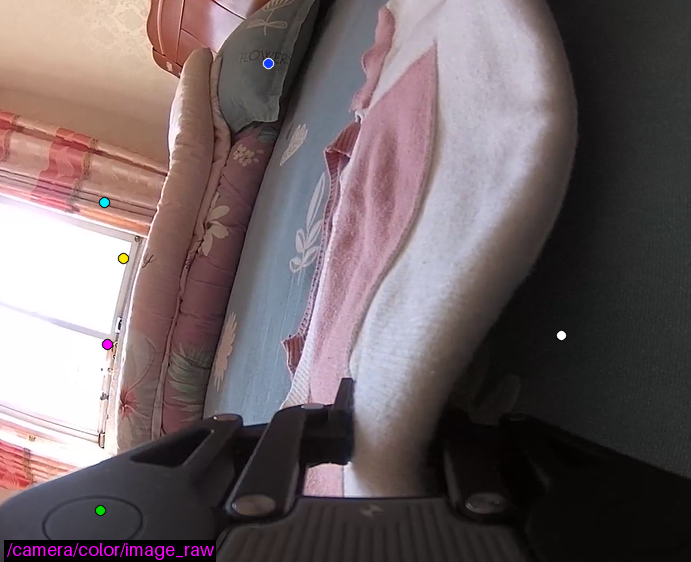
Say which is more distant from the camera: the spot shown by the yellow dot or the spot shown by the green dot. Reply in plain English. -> Given the spot shown by the yellow dot and the spot shown by the green dot, the farther one from the lens is the spot shown by the yellow dot.
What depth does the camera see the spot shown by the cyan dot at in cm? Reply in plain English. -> The camera is separated from the spot shown by the cyan dot by 199.5 cm.
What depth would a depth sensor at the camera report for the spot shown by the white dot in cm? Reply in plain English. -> In camera coordinates, the spot shown by the white dot has a depth of 10.8 cm.
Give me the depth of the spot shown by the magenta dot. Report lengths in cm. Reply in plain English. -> By my estimate, the spot shown by the magenta dot is 215.9 cm from the camera.
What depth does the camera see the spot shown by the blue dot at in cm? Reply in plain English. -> The spot shown by the blue dot has a depth from the camera of 71.3 cm.
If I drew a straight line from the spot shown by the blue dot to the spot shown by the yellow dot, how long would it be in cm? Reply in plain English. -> The Euclidean distance from the spot shown by the blue dot to the spot shown by the yellow dot measures 197.3 cm.
